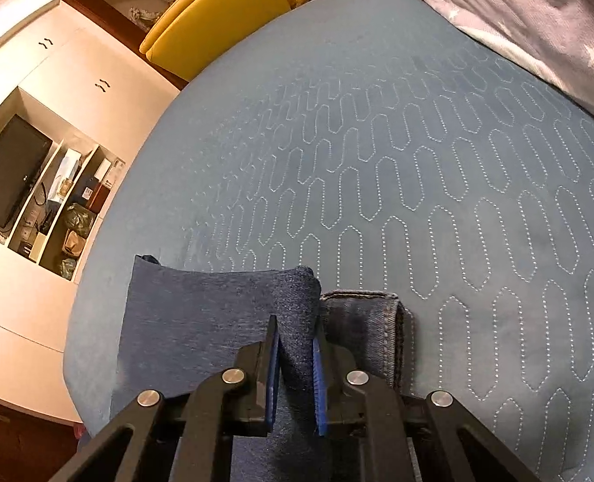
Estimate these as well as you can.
Input: Which is closer to where the photo was taken from, the point at (169, 37) or the point at (125, 165)?
Output: the point at (169, 37)
Input: Tell me the distance from the viewpoint to the blue quilted bed at (426, 163). No need to be exact.
Output: approximately 21cm
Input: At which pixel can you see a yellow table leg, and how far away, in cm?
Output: not in view
Input: Which one is farther, camera-wise: the point at (168, 102) or the point at (196, 194)?
Output: the point at (168, 102)
